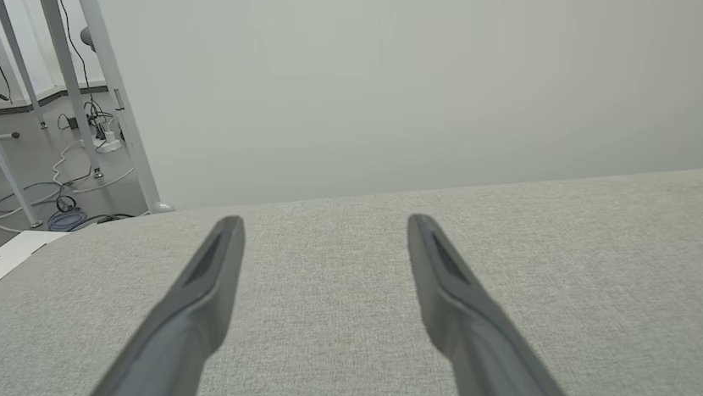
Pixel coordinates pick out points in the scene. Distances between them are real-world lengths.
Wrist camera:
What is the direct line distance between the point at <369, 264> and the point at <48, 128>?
around 2666 mm
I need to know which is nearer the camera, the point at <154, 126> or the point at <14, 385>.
the point at <14, 385>
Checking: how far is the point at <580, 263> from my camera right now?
around 332 mm
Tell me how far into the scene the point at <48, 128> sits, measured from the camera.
around 2246 mm
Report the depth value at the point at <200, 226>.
around 431 mm
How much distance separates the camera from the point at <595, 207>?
around 412 mm
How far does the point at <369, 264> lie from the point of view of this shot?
around 343 mm
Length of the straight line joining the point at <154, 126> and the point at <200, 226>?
around 336 mm
